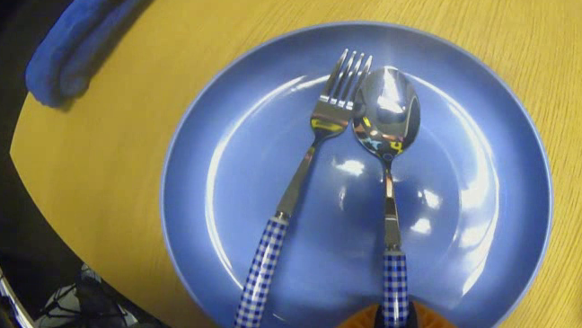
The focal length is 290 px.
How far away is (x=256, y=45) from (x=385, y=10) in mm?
91

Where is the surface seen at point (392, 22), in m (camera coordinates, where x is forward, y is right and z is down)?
(0.168, 0.057, -0.110)

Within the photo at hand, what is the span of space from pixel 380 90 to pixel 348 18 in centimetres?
7.7

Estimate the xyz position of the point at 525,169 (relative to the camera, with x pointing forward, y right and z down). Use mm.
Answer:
(113, 116, 0)

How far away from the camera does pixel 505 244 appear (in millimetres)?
116

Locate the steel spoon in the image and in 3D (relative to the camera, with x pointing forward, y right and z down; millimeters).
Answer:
(387,155), at (142, 48, -5)

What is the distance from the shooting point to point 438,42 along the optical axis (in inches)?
4.91

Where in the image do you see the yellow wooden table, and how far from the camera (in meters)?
(516,39), 0.144 meters

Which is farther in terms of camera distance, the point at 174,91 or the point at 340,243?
the point at 174,91

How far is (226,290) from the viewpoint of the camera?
0.150 metres

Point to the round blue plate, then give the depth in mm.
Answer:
(211, 155), 162 mm

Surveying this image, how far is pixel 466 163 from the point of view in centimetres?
13.5

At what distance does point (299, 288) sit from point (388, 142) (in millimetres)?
101

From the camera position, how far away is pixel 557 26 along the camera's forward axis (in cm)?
13.5

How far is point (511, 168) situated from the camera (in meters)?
0.121

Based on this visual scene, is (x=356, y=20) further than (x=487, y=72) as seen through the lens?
Yes

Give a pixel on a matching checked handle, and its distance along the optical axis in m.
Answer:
(261, 272), 0.126 m

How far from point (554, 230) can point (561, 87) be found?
115 mm

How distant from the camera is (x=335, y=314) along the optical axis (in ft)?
0.456

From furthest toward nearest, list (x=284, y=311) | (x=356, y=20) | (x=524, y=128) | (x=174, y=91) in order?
1. (x=174, y=91)
2. (x=356, y=20)
3. (x=284, y=311)
4. (x=524, y=128)

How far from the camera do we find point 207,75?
196mm
